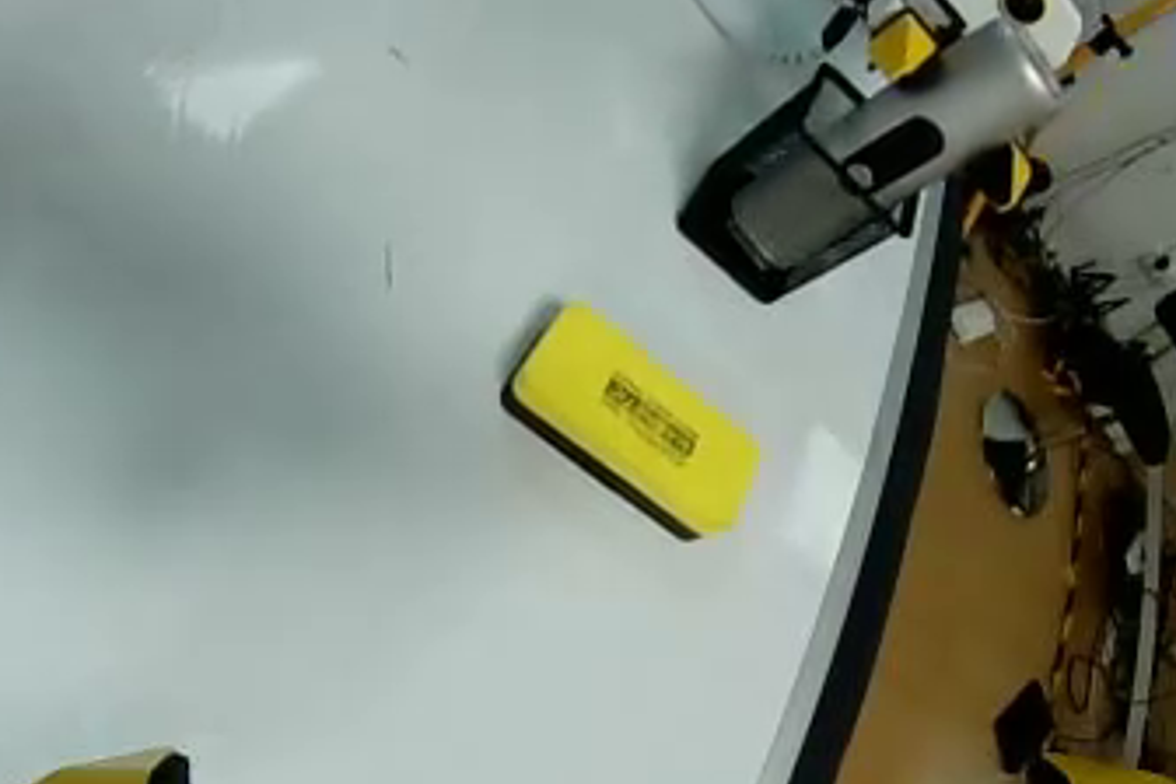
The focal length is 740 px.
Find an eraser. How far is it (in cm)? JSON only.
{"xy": [631, 418], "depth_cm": 29.6}
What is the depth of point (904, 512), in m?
0.405
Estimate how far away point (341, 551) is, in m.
0.253
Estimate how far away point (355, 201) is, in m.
0.293
